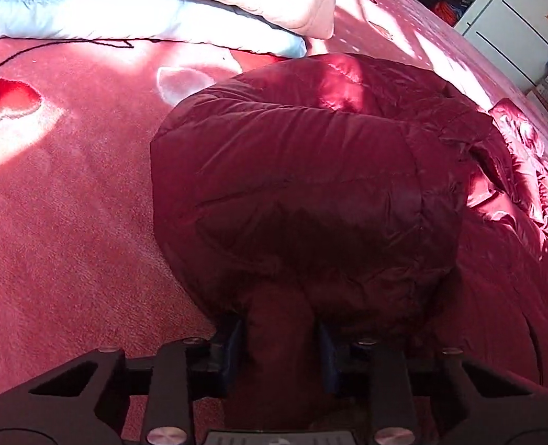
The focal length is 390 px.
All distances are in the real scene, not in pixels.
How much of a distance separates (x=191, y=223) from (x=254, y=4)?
201 mm

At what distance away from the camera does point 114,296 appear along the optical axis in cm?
14.1

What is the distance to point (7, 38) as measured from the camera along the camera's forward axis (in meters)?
0.194

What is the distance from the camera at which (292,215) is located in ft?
0.436

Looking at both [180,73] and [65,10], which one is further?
[180,73]

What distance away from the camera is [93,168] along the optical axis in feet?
0.562

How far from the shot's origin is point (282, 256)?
13.7 centimetres

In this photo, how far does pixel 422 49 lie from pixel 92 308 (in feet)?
2.217

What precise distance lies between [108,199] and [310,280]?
0.097 metres

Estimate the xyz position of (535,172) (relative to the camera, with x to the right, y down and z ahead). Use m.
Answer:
(0.296, -0.058, 0.373)

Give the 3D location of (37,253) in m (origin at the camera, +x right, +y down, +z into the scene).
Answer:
(-0.093, 0.012, 0.134)

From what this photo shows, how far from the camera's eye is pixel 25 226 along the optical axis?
13.8cm

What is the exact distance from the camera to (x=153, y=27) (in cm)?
25.0

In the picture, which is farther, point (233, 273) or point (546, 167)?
point (546, 167)

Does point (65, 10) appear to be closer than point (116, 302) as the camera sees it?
No

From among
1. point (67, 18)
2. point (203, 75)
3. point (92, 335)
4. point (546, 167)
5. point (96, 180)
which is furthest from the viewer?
point (546, 167)

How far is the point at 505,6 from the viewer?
5.993 feet

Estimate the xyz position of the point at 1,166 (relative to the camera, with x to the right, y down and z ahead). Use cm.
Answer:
(-12.5, -2.6, 14.7)

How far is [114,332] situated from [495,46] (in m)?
2.644

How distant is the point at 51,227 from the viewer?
0.144m

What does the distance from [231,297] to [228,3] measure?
0.223m

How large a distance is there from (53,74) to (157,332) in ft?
0.546

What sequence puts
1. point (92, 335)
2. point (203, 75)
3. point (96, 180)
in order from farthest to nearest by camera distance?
point (203, 75), point (96, 180), point (92, 335)
